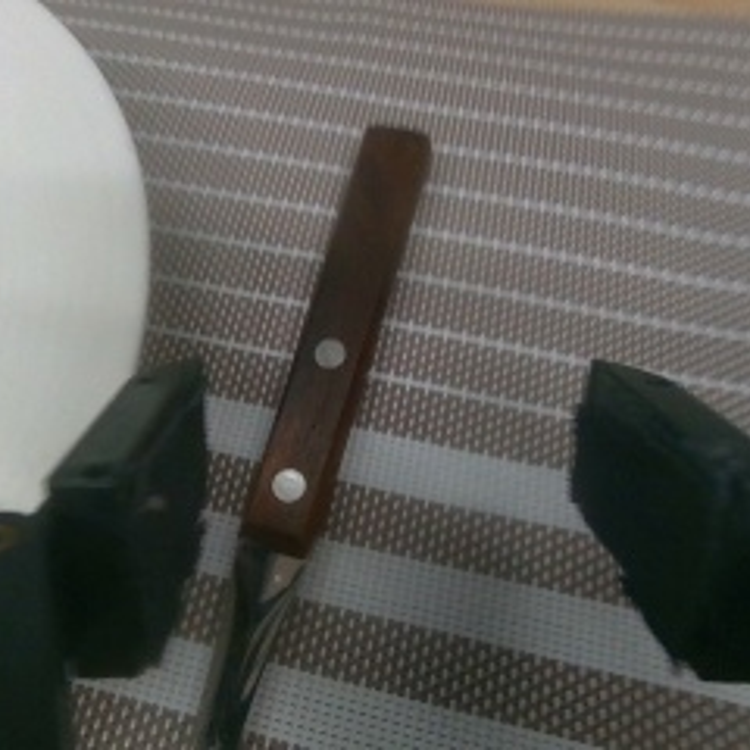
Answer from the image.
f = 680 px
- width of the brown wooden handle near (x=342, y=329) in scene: 1.4 centimeters
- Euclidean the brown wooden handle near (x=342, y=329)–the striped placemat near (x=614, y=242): 6.7 centimeters
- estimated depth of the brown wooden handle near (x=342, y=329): 13.4 centimeters
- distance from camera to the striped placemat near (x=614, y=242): 15.2 centimeters
